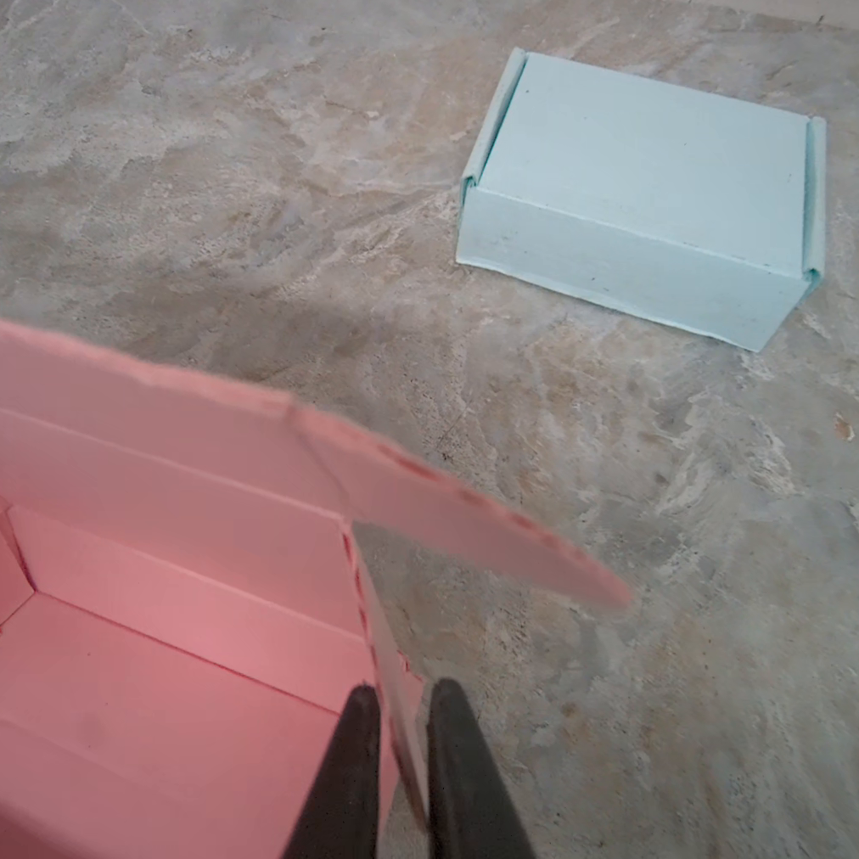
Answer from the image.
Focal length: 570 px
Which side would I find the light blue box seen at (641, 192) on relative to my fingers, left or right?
The light blue box seen at (641, 192)? right.

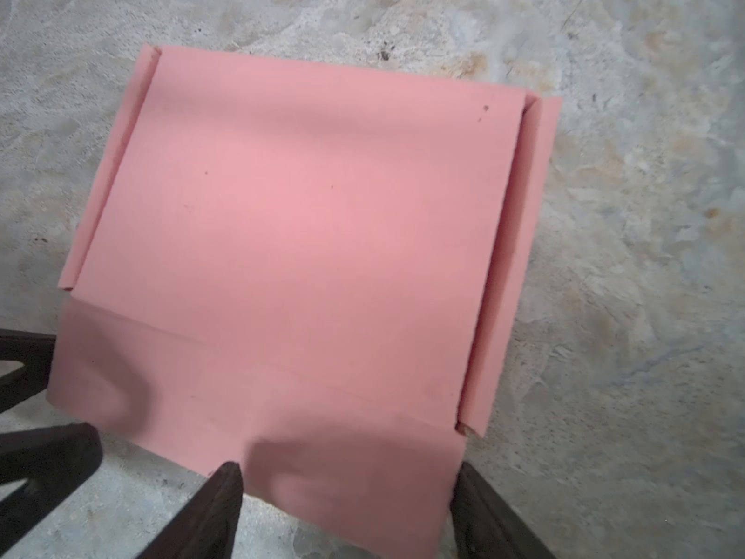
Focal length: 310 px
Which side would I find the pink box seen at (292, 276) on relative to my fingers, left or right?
The pink box seen at (292, 276)? left.

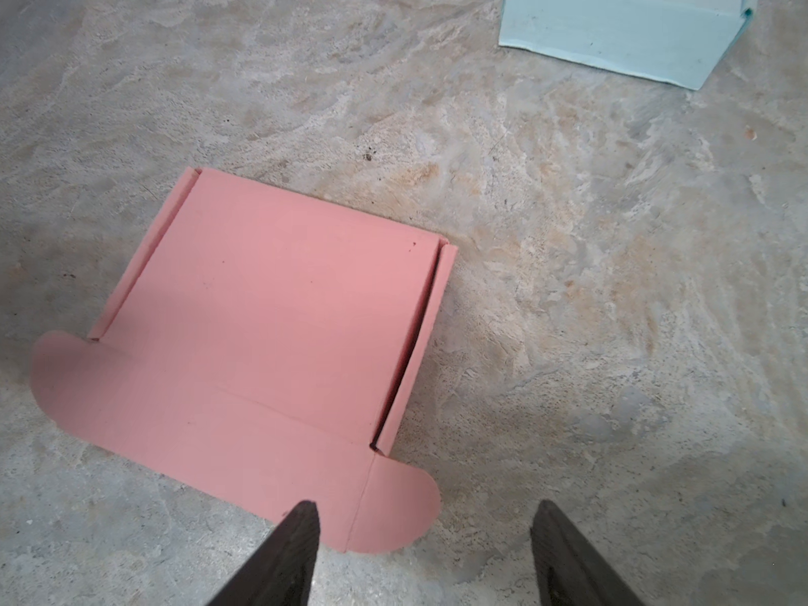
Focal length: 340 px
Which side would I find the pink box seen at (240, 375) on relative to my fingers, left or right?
The pink box seen at (240, 375)? left.

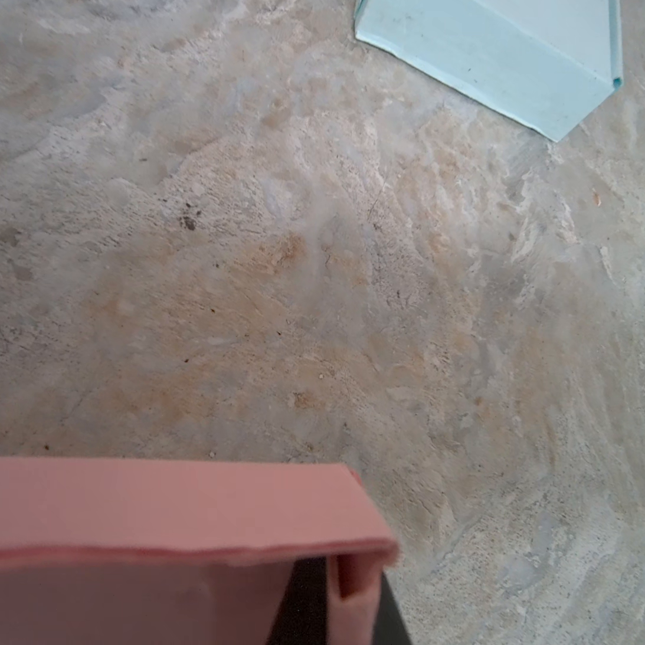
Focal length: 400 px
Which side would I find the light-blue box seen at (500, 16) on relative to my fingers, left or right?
The light-blue box seen at (500, 16)? right.

